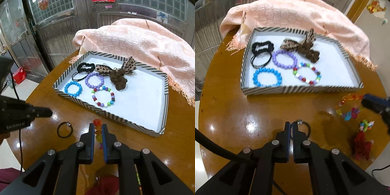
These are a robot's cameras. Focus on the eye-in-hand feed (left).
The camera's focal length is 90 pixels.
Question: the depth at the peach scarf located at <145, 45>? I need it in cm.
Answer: 30.0 cm.

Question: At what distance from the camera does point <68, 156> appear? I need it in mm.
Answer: 58 mm.

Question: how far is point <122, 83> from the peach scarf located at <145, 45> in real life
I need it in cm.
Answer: 22.3 cm.

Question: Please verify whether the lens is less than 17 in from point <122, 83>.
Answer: Yes.

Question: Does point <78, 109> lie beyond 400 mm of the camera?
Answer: No.

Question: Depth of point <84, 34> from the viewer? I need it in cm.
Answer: 37.6 cm.

